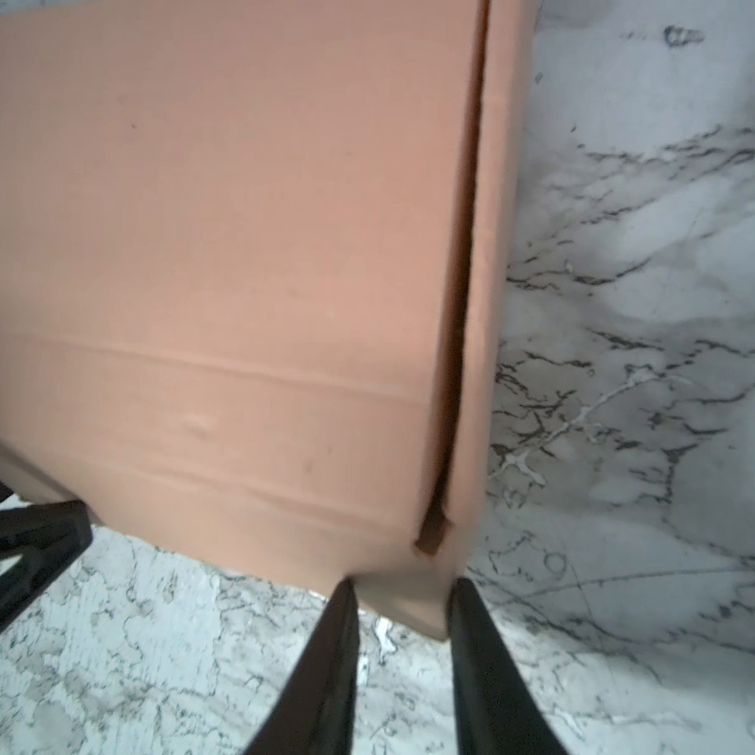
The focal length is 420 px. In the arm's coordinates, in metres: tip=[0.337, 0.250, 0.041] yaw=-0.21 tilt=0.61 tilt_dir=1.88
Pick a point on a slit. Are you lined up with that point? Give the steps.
Slit: at (435, 525)
Spot straight below the gripper: (402, 603)
Error right in the image ≈ 0.011 m
Error up in the image ≈ 0.021 m
Image right, in the arm's axes = (cos(yaw), sin(yaw)) = (cos(-0.21), sin(-0.21)) = (0.978, -0.208)
Image up, in the arm's axes = (-sin(yaw), cos(yaw)) = (0.208, 0.978)
Move = error right × image right + error up × image up = 0.011 × (0.978, -0.208) + 0.021 × (0.208, 0.978) = (0.015, 0.018) m
Goal = tip + move = (0.337, 0.250) + (0.015, 0.018) = (0.352, 0.268) m
Length of the move = √(0.015² + 0.018²) = 0.023 m
Lined up (within 0.02 m)? 0.023 ≥ 0.02, so no
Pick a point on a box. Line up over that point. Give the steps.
Box: at (226, 182)
Spot straight below the gripper: (402, 603)
Error right in the image ≈ -0.033 m
Error up in the image ≈ 0.086 m
Image right, in the arm's axes = (cos(yaw), sin(yaw)) = (cos(-0.21), sin(-0.21)) = (0.978, -0.208)
Image up, in the arm's axes = (-sin(yaw), cos(yaw)) = (0.208, 0.978)
Move = error right × image right + error up × image up = -0.033 × (0.978, -0.208) + 0.086 × (0.208, 0.978) = (-0.014, 0.091) m
Goal = tip + move = (0.337, 0.250) + (-0.014, 0.091) = (0.323, 0.341) m
Length of the move = √((-0.014)² + 0.091²) = 0.092 m
Lined up already (within 0.02 m)? 0.092 ≥ 0.02, so no
